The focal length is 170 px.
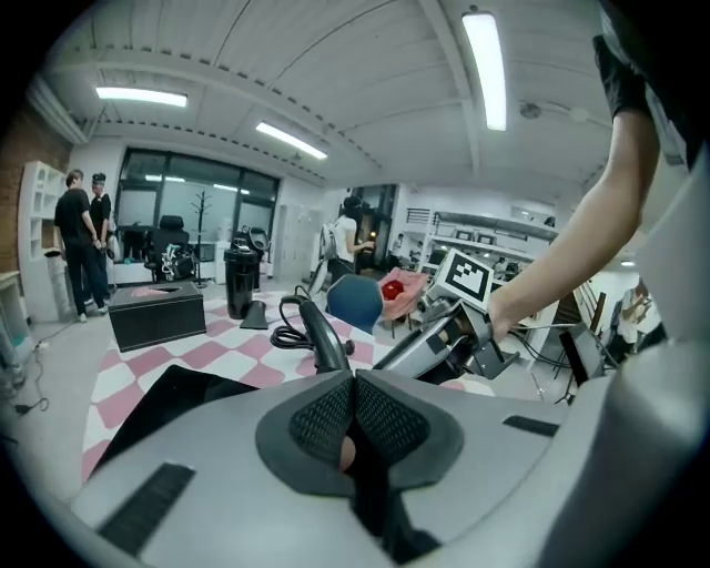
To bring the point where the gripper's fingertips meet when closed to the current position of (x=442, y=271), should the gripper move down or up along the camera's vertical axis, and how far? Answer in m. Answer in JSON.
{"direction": "up", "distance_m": 0.072}

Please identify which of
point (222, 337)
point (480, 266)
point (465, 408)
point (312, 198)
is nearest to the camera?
point (465, 408)

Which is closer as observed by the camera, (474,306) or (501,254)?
(474,306)

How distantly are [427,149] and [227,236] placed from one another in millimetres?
4019

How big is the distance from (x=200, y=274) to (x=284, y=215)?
7.177ft

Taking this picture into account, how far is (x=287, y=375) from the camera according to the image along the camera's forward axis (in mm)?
270

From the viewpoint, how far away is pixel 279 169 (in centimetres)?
334.2

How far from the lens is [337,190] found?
465.6 cm

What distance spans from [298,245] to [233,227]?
1571 millimetres

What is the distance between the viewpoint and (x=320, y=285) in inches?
74.73

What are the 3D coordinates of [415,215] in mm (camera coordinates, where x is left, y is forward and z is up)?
(-1707, 4243, 1941)

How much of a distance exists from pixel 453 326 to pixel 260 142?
4158 millimetres

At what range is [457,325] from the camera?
0.549 ft

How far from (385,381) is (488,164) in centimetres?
351.1

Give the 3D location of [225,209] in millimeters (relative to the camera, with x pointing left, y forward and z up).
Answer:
(2753, 2949, 1685)

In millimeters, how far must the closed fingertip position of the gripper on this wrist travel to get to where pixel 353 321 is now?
1213

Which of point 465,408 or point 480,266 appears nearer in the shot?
point 465,408

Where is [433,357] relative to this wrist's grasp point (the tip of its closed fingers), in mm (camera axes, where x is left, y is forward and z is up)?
(-75, 48, -21)

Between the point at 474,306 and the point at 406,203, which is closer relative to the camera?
the point at 474,306

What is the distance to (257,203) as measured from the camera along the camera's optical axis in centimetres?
345.4

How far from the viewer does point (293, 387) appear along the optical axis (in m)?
0.076

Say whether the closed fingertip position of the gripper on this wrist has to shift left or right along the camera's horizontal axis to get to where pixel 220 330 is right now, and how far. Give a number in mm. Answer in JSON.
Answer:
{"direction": "left", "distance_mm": 333}

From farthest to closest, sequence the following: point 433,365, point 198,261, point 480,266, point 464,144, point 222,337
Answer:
1. point 198,261
2. point 464,144
3. point 222,337
4. point 480,266
5. point 433,365

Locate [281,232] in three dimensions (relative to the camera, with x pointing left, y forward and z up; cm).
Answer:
(167.0, 365.2, 126.8)

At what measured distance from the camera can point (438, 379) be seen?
6.62 inches

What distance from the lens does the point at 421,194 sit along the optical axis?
400.8cm

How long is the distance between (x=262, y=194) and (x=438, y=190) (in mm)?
4393
